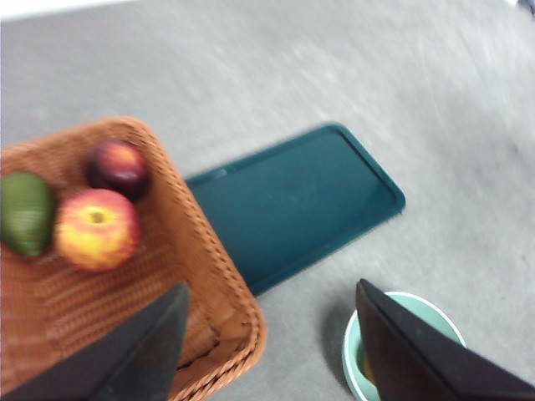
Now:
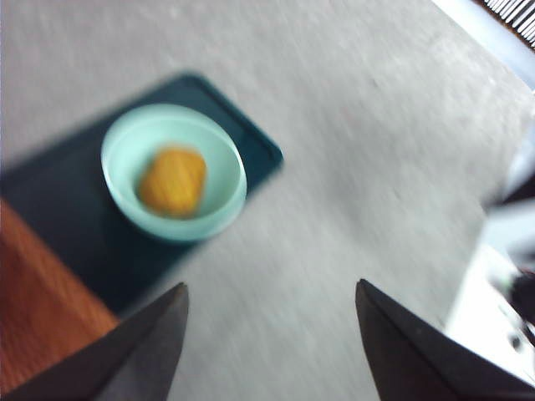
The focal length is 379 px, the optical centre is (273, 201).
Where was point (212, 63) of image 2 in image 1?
[355, 118]
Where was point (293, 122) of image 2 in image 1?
[422, 174]
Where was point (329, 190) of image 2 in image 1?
[449, 241]
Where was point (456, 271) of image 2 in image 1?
out of view
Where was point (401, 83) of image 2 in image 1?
out of view
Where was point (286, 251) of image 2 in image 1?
[395, 287]
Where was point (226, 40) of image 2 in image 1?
[370, 100]
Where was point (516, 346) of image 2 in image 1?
out of view
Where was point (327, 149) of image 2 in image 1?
[452, 203]
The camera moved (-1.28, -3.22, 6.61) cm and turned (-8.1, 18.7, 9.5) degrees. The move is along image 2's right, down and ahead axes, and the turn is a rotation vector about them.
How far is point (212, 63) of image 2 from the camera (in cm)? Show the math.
Same point in image 1: (355, 118)
Lens distortion: small
With the camera's turn undone = (355, 118) rotated by (8.1, -18.7, -9.5) degrees = (211, 58)
Parallax in y = 58 - 63 = -5 px, too small to triangulate
Depth ≈ 49.1 cm
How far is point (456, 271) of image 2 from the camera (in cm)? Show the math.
Same point in image 1: out of view, so can't triangulate
Depth ≈ 47.8 cm
